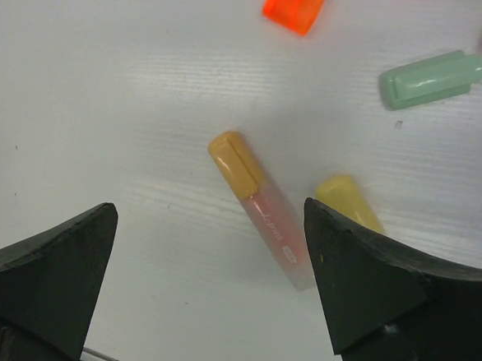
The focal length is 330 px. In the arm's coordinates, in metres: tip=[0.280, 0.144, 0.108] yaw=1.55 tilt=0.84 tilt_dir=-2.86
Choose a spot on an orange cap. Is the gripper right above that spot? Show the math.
Orange cap: pixel (294, 2)
Spot straight below the gripper: (245, 187)
Gap right in the image ≈ 0.032 m
Gap up in the image ≈ 0.112 m
Image right, in the arm's axes = (cos(yaw), sin(yaw)) = (cos(1.55), sin(1.55)) = (0.021, 1.000)
Image up, in the arm's axes = (-sin(yaw), cos(yaw)) = (-1.000, 0.021)
Move = gap right · image right + gap up · image up = 0.032 · (0.021, 1.000) + 0.112 · (-1.000, 0.021) = (-0.111, 0.034) m
Goal = tip + move = (0.280, 0.144) + (-0.111, 0.034) = (0.169, 0.178) m
Length of the move = √((-0.111)² + 0.034²) = 0.116 m
Lined up (within 0.02 m)? 0.116 ≥ 0.02, so no
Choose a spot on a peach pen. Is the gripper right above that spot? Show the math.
Peach pen: pixel (265, 205)
Spot straight below the gripper: (245, 187)
Gap right in the image ≈ 0.012 m
Gap up in the image ≈ -0.012 m
Image right, in the arm's axes = (cos(yaw), sin(yaw)) = (cos(1.55), sin(1.55)) = (0.021, 1.000)
Image up, in the arm's axes = (-sin(yaw), cos(yaw)) = (-1.000, 0.021)
Move = gap right · image right + gap up · image up = 0.012 · (0.021, 1.000) + (-0.012) · (-1.000, 0.021) = (0.012, 0.012) m
Goal = tip + move = (0.280, 0.144) + (0.012, 0.012) = (0.292, 0.156) m
Length of the move = √(0.012² + 0.012²) = 0.017 m
Lined up (within 0.02 m)? 0.017 < 0.02, so yes
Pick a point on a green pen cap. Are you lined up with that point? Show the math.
Green pen cap: pixel (444, 76)
Spot straight below the gripper: (245, 187)
Gap right in the image ≈ 0.110 m
Gap up in the image ≈ 0.063 m
Image right, in the arm's axes = (cos(yaw), sin(yaw)) = (cos(1.55), sin(1.55)) = (0.021, 1.000)
Image up, in the arm's axes = (-sin(yaw), cos(yaw)) = (-1.000, 0.021)
Move = gap right · image right + gap up · image up = 0.110 · (0.021, 1.000) + 0.063 · (-1.000, 0.021) = (-0.061, 0.111) m
Goal = tip + move = (0.280, 0.144) + (-0.061, 0.111) = (0.219, 0.255) m
Length of the move = √((-0.061)² + 0.111²) = 0.127 m
Lined up (within 0.02 m)? 0.127 ≥ 0.02, so no
